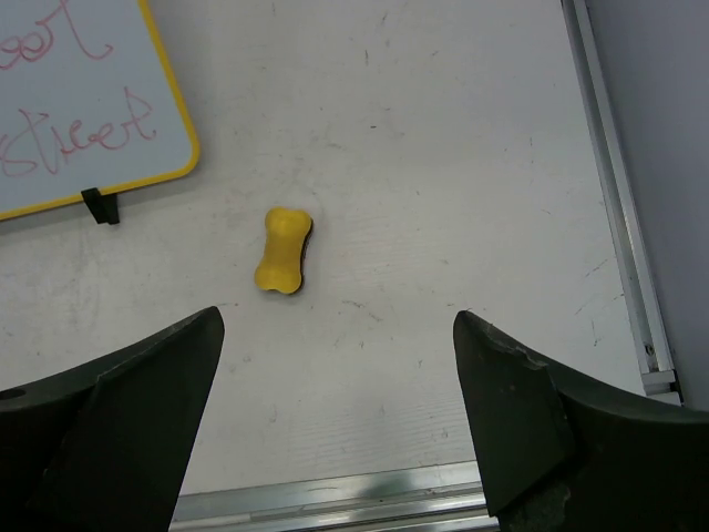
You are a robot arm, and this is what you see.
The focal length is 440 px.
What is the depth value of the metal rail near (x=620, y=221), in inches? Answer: It's roughly 15.1 in from the lens.
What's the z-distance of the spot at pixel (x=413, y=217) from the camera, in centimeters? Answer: 38.6 cm.
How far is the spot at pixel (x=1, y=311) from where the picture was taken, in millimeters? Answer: 392 mm from the camera.
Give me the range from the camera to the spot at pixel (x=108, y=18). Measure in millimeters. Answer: About 312 mm.
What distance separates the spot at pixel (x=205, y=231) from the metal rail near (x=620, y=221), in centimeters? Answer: roughly 37.2 cm
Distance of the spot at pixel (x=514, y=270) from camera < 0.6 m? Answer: Yes.
